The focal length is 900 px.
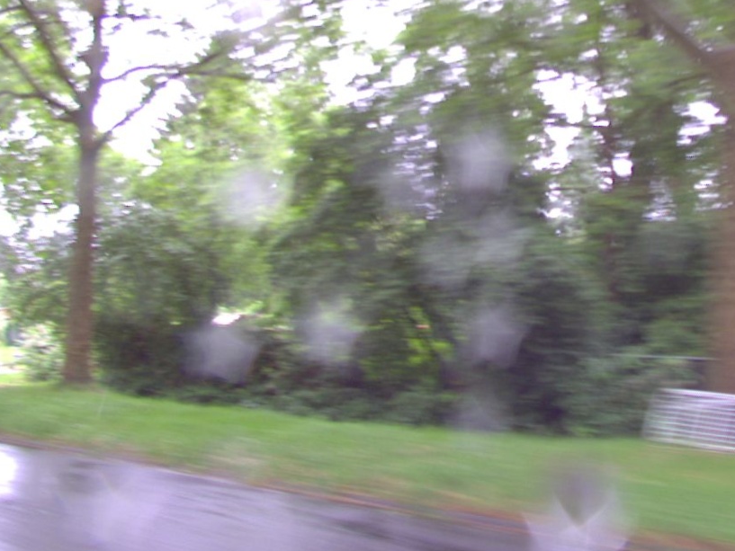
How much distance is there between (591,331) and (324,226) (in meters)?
8.29

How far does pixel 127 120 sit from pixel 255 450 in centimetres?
1173

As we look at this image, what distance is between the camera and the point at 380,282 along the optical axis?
21.3 meters

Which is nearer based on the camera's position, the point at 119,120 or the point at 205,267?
the point at 119,120

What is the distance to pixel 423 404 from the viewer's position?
18807 millimetres

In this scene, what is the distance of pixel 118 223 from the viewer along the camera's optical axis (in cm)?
2703

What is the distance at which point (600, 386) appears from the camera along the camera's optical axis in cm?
1671

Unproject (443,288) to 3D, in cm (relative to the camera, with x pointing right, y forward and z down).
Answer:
(156, 1834, 26)

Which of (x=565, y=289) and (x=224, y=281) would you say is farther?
(x=224, y=281)

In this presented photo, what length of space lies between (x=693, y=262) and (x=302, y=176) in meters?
10.1

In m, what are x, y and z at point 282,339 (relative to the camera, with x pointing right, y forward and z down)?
(-2.24, 24.98, 1.71)

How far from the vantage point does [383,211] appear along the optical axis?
2070 cm

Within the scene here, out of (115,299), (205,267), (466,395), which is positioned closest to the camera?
(466,395)

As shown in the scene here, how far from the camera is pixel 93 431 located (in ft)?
37.5

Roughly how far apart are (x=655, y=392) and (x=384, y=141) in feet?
29.3

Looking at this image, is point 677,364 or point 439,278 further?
point 439,278

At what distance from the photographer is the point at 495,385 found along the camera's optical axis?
58.4ft

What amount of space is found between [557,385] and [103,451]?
9.07m

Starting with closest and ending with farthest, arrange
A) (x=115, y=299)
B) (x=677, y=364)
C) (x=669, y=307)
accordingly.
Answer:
(x=677, y=364)
(x=669, y=307)
(x=115, y=299)

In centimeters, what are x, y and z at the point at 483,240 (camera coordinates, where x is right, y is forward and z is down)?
(258, 1970, -75)

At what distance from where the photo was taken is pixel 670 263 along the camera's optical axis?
62.6 ft

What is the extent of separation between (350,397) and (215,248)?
8.98 meters

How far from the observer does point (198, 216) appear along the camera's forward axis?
83.5 feet
